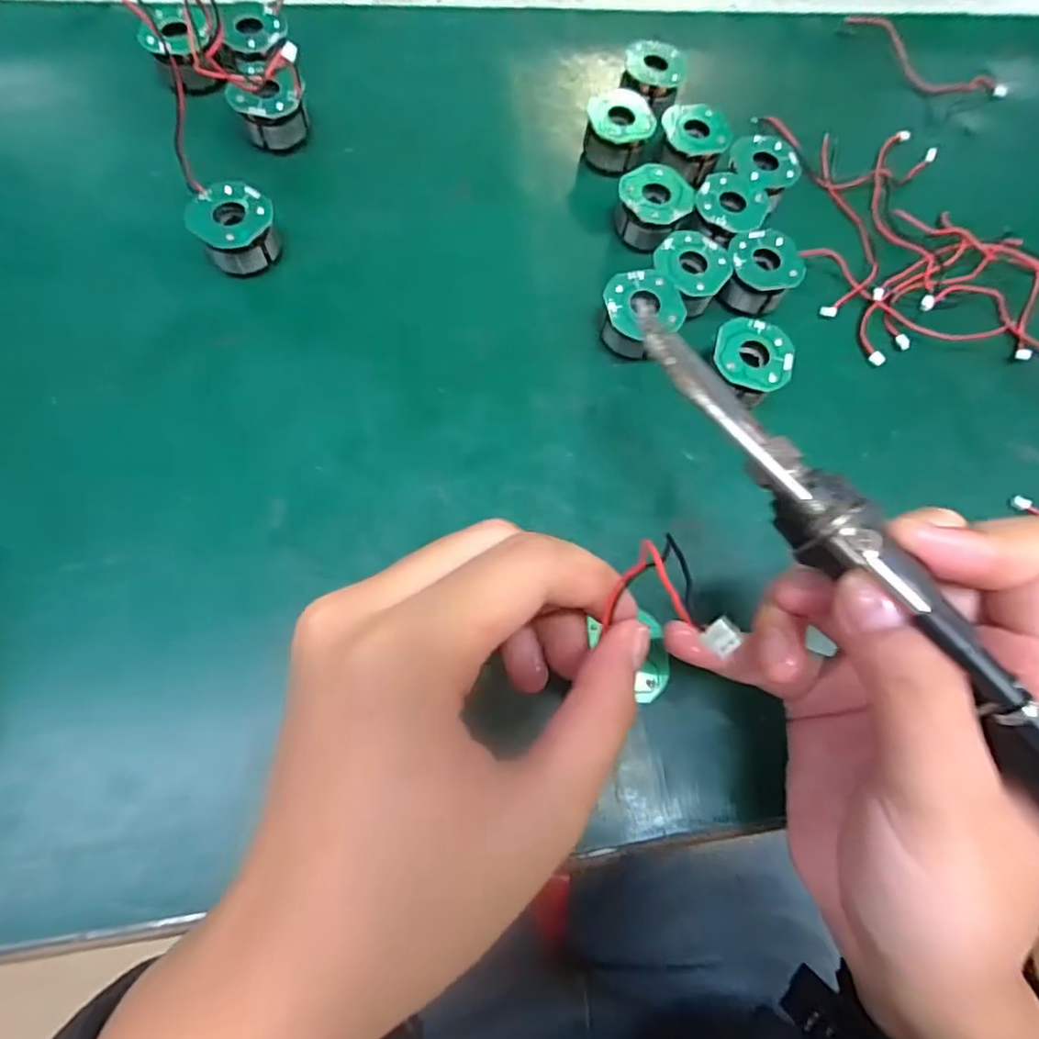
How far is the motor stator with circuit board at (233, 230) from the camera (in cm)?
24.0
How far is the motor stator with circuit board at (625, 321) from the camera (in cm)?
23.6
